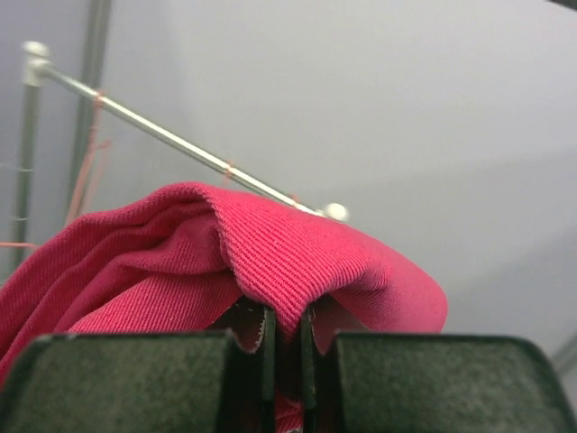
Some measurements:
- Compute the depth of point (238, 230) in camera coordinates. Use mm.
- Roughly 103mm.
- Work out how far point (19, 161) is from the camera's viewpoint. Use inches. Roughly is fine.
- That's 24in.
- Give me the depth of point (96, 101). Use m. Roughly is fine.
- Roughly 0.53m.
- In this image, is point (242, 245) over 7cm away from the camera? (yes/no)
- Yes.
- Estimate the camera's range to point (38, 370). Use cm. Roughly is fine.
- Depth: 3cm.
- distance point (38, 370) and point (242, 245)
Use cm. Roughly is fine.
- About 7cm, straight-line.
